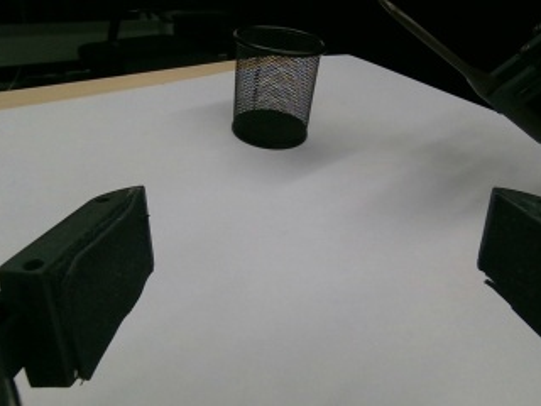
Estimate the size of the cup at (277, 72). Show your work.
Actual size ≈ 12.5 cm
Opposite edges: (276, 148), (279, 28)
Apparent size = √((279 - 276)² + (148 - 28)²) = 120 px
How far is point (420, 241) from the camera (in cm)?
29.5
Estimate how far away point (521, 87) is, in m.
0.302
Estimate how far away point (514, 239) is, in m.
0.089
